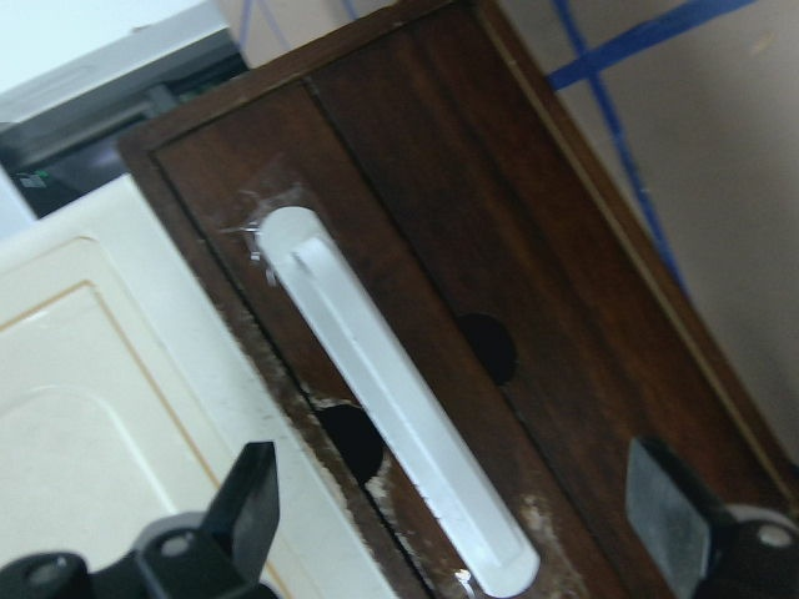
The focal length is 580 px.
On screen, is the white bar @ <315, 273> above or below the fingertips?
Above.
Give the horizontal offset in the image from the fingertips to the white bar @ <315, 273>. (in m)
Left 0.052 metres.
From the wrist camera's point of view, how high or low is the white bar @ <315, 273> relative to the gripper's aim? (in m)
Up 0.031 metres.
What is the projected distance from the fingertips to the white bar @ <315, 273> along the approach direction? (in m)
0.085 metres.
